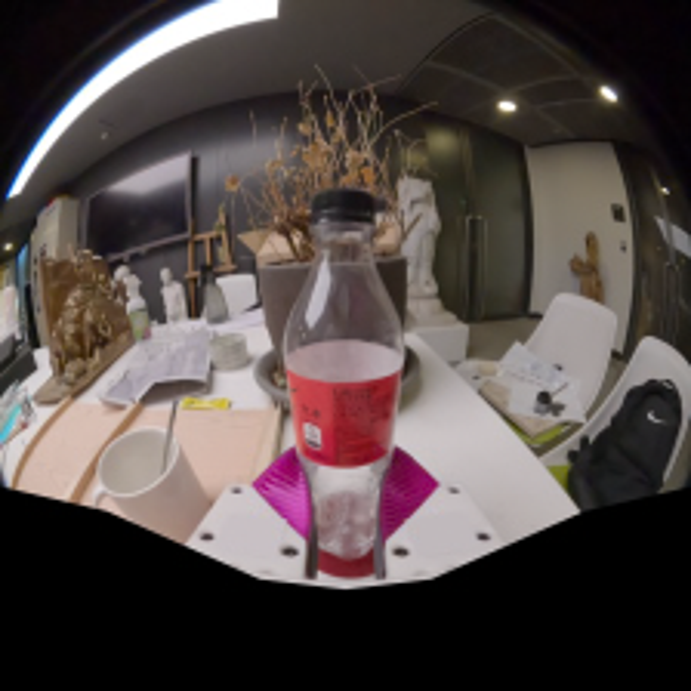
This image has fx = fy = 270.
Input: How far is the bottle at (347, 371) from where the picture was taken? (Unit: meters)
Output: 0.091 m
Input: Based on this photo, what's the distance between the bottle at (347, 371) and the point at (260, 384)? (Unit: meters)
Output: 0.297 m
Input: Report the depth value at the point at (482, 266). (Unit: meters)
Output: 2.767 m
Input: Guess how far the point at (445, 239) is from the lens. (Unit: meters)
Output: 2.596 m
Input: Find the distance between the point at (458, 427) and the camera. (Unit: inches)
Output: 12.5 in
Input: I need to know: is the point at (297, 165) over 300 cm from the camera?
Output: no
